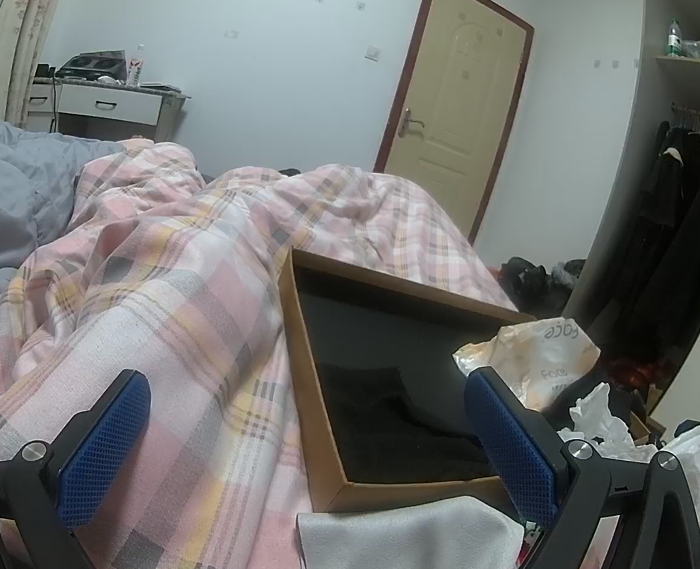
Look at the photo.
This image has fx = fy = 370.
Q: Does the camera see pixel (434, 64) from a shorter distance than pixel (521, 351)? True or false?
A: False
Q: Where along the depth axis is pixel (172, 98), counting from the camera? Round it.
A: 5 feet
Q: Has pixel (232, 527) got more than 0.57 feet of space between it and the camera? True or false?
A: False
Q: Distance of pixel (458, 170) from the lens? Round it.
A: 8 feet
